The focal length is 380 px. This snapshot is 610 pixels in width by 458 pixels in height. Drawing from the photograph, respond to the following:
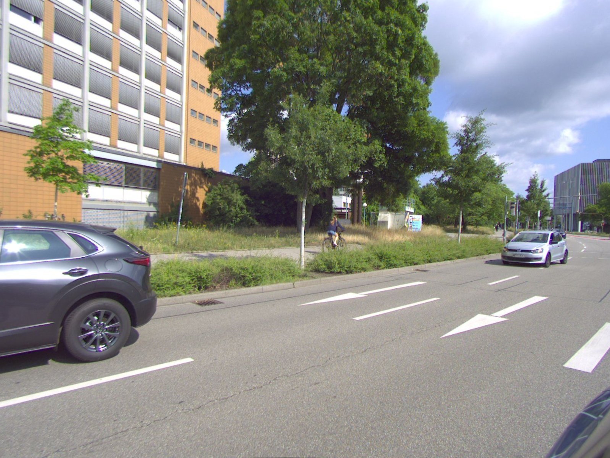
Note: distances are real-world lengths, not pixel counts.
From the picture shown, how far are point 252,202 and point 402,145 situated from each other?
14.2 m

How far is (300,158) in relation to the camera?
959cm

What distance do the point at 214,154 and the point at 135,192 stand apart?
29769 millimetres

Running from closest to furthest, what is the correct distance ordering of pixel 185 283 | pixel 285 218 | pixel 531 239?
pixel 185 283 < pixel 531 239 < pixel 285 218

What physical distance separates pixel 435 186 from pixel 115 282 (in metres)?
17.5

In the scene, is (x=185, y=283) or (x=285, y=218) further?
(x=285, y=218)

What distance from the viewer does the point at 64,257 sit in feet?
12.9

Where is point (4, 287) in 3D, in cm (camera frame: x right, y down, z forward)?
(-290, 55, 352)

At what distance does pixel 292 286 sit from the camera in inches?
371

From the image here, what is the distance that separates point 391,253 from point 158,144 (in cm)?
3697

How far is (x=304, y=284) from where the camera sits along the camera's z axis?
9716 millimetres

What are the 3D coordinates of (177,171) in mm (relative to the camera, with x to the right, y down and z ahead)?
(-9289, -4020, 27214)

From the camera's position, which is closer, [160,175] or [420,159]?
[420,159]

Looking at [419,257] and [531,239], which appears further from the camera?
[531,239]

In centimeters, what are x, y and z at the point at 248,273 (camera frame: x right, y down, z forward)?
(-134, 100, 885)

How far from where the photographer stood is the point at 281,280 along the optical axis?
9.43m

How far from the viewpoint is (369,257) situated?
497 inches

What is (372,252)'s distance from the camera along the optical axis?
529 inches

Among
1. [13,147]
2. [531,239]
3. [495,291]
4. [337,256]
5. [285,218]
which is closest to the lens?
[495,291]

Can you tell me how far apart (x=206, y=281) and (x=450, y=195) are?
14.7 metres

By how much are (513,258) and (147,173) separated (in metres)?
22.5

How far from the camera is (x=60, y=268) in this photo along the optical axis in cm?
383

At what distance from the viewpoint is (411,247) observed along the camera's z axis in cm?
1480
